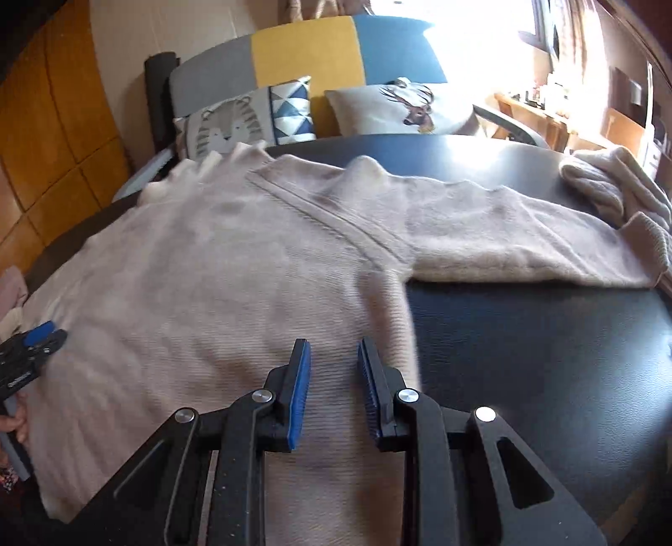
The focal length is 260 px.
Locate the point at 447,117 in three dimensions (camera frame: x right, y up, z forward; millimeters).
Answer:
(373, 524, 646)

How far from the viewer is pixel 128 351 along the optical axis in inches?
5.67

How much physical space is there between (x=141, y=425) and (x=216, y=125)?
2.921 feet

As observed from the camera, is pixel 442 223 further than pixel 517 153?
No

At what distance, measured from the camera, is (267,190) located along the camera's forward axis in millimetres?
267

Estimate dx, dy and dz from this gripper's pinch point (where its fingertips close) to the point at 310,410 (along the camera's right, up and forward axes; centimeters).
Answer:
(-1.1, -2.5, -1.8)

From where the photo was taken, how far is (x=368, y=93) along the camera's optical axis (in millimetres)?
652

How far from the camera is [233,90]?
0.71 metres

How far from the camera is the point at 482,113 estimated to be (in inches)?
25.03

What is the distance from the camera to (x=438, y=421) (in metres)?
0.06

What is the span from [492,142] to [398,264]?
400 mm

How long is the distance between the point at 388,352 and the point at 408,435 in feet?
0.19

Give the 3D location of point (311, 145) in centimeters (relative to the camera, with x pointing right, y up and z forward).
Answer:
(-3.3, 22.5, 38.6)

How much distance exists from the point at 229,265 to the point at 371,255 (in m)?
0.11

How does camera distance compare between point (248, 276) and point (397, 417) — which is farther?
point (248, 276)

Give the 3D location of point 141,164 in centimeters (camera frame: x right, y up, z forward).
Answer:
(-110.1, 67.4, 108.9)

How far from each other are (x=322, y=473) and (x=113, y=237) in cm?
41.1

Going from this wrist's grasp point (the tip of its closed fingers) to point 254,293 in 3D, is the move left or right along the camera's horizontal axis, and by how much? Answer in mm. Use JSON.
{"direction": "left", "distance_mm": 52}

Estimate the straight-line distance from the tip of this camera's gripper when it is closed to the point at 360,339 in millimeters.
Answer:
16

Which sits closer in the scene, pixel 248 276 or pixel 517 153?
pixel 248 276

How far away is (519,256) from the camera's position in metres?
0.16

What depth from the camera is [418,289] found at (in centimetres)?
16.6

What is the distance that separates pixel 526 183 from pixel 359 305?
306mm

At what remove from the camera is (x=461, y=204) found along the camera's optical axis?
0.22m

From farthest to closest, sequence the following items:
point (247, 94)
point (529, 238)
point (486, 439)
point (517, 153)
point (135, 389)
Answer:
1. point (247, 94)
2. point (517, 153)
3. point (529, 238)
4. point (135, 389)
5. point (486, 439)

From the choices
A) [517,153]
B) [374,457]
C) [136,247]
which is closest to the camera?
[374,457]

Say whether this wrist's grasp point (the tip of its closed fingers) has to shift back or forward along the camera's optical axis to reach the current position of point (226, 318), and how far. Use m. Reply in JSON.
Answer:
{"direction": "forward", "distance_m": 0.024}
